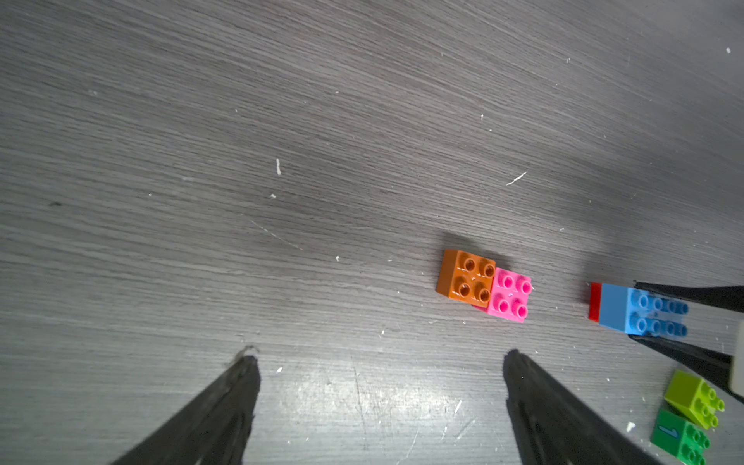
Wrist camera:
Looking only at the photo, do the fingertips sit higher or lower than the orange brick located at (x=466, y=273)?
Lower.
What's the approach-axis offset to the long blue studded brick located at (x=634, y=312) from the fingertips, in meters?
About 0.079 m.
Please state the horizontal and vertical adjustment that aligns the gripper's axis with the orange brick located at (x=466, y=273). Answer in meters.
Right: 0.060 m, down: 0.021 m.
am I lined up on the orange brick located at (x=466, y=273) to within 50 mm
Nope.
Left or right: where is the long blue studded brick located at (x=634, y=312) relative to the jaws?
Right.
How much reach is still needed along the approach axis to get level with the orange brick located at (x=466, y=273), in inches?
About 3.2 in.
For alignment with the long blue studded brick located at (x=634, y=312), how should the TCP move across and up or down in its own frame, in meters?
Right: 0.186 m, down: 0.052 m.
